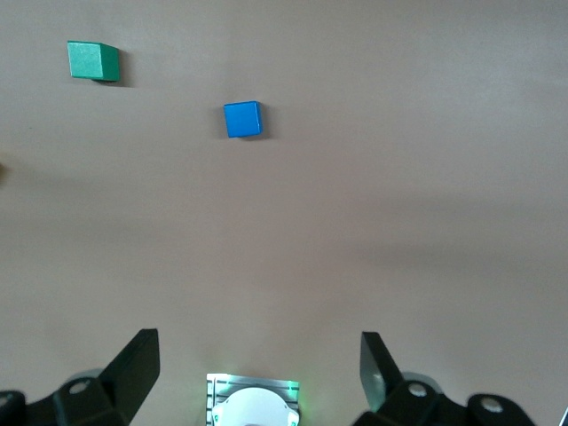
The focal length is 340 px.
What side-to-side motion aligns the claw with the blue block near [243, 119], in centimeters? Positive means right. -5.0
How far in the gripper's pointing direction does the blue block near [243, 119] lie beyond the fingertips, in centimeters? 37.9
